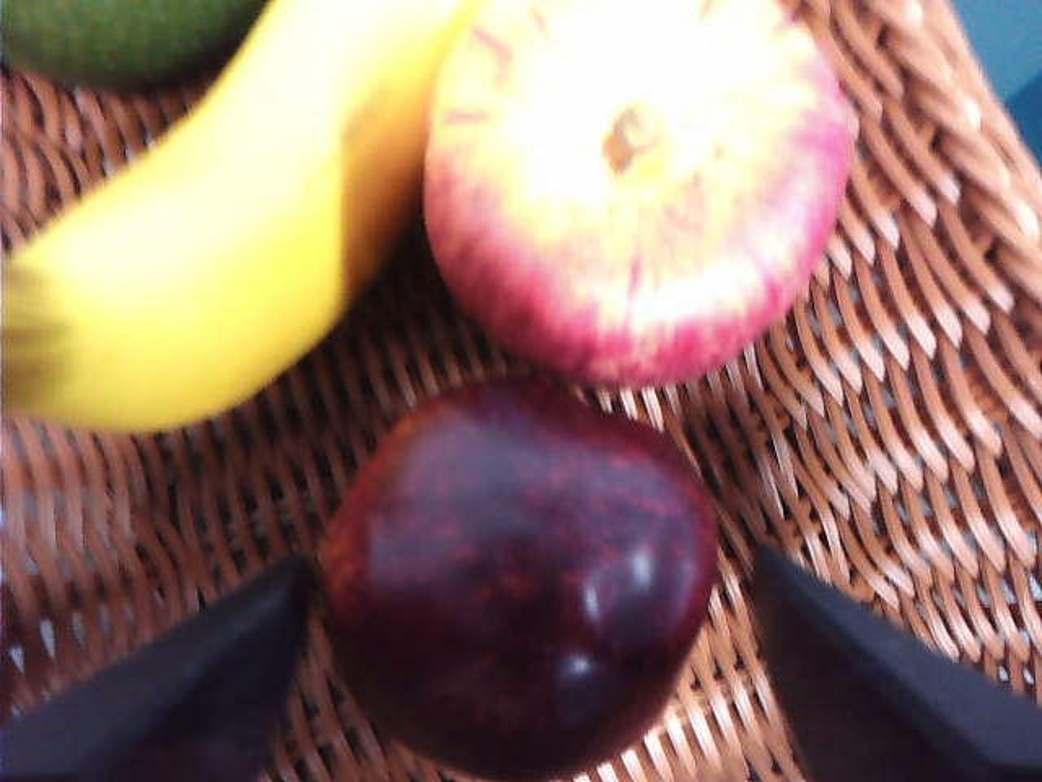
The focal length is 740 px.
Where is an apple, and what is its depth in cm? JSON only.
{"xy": [518, 549], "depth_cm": 9.2}
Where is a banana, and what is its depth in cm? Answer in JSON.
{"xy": [204, 267], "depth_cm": 10.5}
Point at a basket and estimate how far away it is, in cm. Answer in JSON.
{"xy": [866, 440], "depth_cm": 15.1}
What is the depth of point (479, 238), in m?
0.110
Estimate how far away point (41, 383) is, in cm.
9.4
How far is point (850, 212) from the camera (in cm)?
14.2
